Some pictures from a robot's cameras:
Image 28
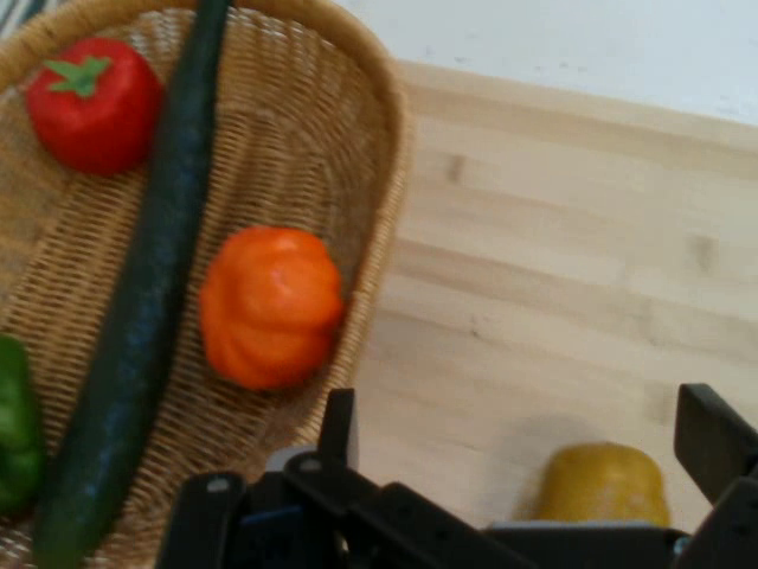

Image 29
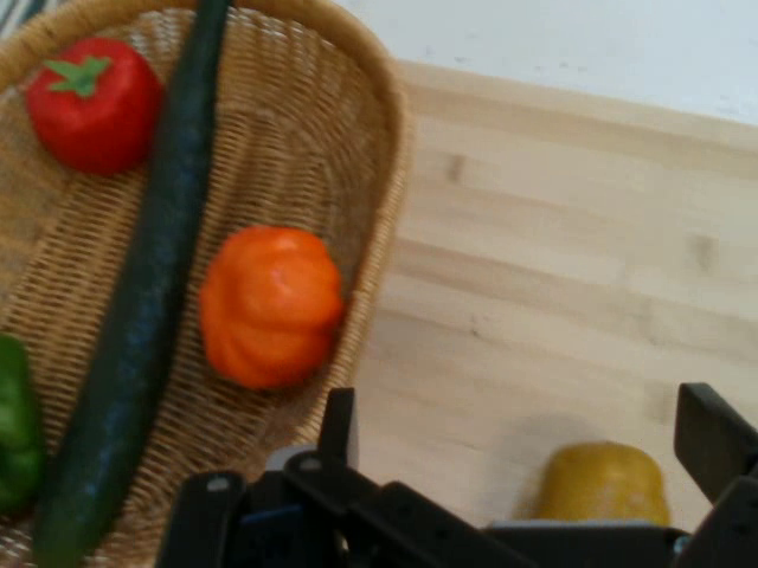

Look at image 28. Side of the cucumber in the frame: left.
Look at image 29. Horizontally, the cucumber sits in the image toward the left.
